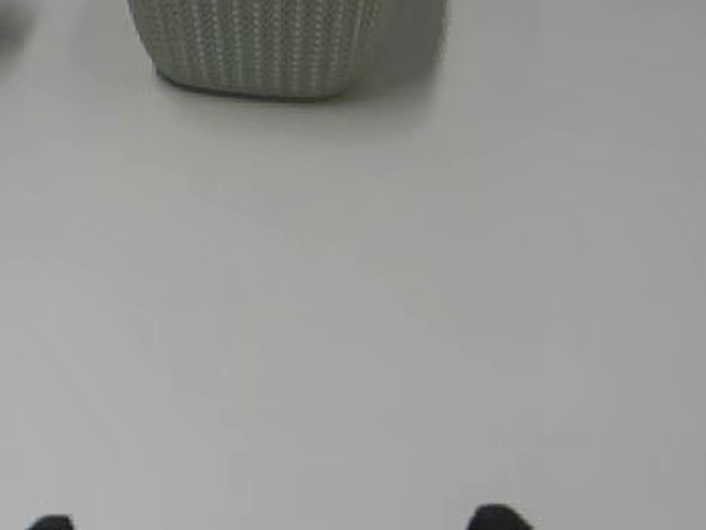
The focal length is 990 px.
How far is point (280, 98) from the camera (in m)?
0.54
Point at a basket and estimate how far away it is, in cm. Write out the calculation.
Position in the image: (298, 39)
Edge pixels: (132, 16), (387, 16)
Size in the image = 387 - 132 = 255 px
Real size ~ 13.0 cm
Depth = focal length * real size / size in the image = 990 * 13.0 / 255 = 50.5 cm
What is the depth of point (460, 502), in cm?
37.6
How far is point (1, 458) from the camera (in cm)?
38.8
